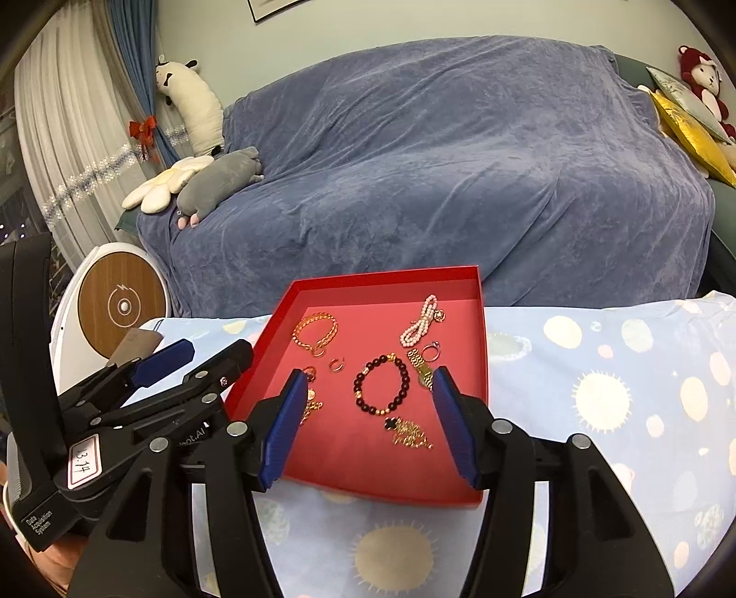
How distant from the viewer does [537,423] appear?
197 mm

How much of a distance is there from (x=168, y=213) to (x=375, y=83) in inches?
40.45

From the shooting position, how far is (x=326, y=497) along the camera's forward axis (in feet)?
0.649

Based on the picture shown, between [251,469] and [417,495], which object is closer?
[251,469]

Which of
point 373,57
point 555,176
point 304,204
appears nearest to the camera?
point 555,176

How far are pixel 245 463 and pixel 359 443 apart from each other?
0.625 feet

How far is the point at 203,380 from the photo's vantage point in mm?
112

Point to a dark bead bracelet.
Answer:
[381, 386]

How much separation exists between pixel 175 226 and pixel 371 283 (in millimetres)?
1102

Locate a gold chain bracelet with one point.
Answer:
(317, 331)

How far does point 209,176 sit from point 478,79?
1.133 metres

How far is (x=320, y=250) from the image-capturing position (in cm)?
79.7

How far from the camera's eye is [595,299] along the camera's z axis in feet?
1.938

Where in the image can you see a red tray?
[481, 349]

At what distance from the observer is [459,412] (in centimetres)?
8.7

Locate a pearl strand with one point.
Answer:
(420, 324)

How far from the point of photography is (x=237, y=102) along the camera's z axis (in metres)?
1.167

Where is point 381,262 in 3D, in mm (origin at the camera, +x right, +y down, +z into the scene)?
(34, -97, 760)

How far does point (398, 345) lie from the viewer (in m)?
0.307

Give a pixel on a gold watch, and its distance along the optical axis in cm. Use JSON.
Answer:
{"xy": [421, 368], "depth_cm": 26.9}

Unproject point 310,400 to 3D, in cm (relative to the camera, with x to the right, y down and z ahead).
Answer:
(-6.1, 10.8, 28.2)

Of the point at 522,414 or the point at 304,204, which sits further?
the point at 304,204
